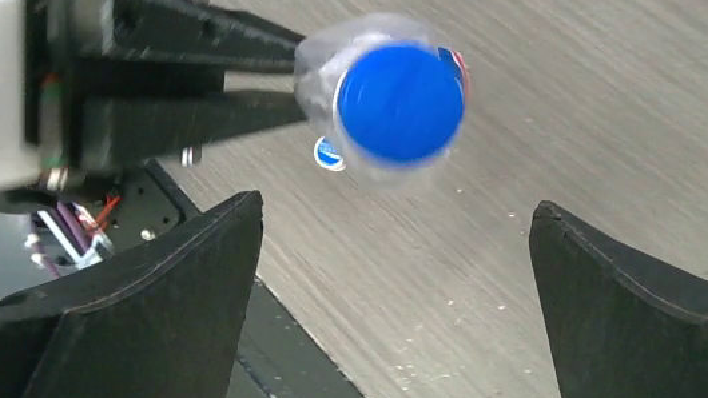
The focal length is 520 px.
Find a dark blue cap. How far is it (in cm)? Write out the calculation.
Position in the image: (398, 94)
Edges: (350, 68), (452, 137)
Size in pixels = √((452 − 350)² + (137 − 68)²) = 123 px
Actual size ≈ 3.0 cm
Depth = focal length × actual size ÷ size in pixels = 520 × 3.0 ÷ 123 = 12.7 cm
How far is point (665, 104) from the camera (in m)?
0.390
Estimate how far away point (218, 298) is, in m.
0.116
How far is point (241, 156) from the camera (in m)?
0.471
